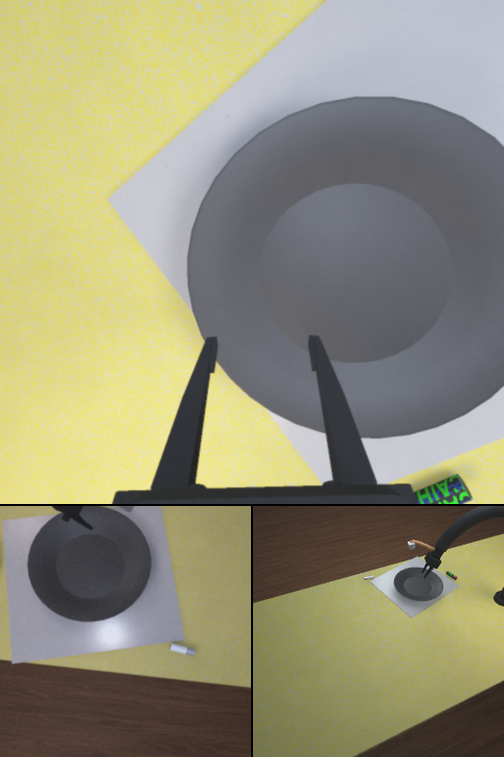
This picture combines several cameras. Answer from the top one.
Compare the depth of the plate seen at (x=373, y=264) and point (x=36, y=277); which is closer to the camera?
plate seen at (x=373, y=264)
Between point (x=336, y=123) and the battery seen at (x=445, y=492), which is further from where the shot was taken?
battery seen at (x=445, y=492)
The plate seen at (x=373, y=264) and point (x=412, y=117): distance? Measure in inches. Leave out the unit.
4.1
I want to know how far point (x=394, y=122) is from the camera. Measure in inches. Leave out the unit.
7.6
